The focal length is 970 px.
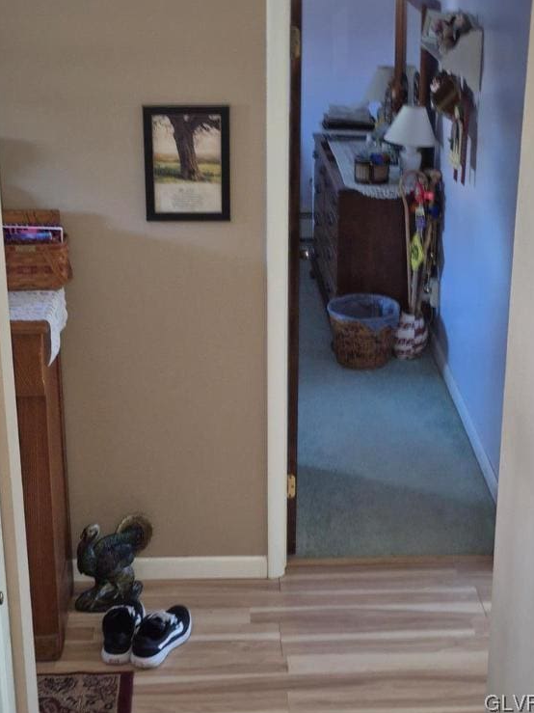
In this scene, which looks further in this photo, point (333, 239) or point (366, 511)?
point (333, 239)

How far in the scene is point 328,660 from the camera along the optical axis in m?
2.93

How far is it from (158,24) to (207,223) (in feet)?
1.93

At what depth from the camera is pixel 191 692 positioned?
2.81 m

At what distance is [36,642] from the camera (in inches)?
115

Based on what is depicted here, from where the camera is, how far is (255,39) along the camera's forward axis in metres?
2.79

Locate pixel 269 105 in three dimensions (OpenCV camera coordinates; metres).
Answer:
(0.01, -0.73, 2.84)

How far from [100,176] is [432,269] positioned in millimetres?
2529

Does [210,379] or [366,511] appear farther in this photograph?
[366,511]

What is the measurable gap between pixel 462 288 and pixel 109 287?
196 centimetres

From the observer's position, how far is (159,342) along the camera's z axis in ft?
10.1

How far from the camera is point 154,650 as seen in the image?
9.48 ft

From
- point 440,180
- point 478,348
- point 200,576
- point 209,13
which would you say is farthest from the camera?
point 440,180

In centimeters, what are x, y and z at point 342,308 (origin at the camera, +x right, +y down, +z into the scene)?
(40, -25, 511)

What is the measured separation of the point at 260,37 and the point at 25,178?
2.66 ft

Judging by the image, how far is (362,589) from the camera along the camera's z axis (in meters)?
3.27

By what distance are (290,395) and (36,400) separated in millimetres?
891

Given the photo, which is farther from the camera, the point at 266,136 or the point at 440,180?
the point at 440,180

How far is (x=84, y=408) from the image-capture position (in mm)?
3126

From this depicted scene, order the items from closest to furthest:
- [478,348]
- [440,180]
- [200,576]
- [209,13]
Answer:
1. [209,13]
2. [200,576]
3. [478,348]
4. [440,180]

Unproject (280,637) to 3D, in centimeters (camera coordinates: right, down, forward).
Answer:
(4, 88, 304)

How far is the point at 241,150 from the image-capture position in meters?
2.89

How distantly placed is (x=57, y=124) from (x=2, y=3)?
1.19 ft
